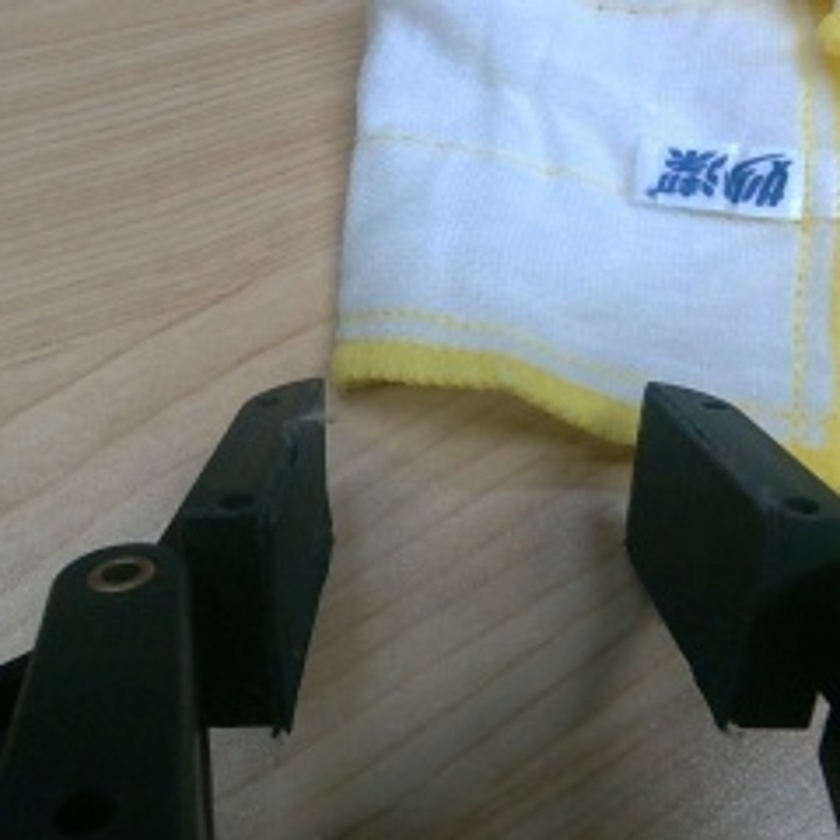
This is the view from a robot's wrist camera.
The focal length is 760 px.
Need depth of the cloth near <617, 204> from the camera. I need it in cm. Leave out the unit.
12.7

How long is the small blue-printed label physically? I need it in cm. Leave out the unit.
2.6

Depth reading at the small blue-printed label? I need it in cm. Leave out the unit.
12.7

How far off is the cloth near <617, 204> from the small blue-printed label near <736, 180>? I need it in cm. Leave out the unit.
2.1

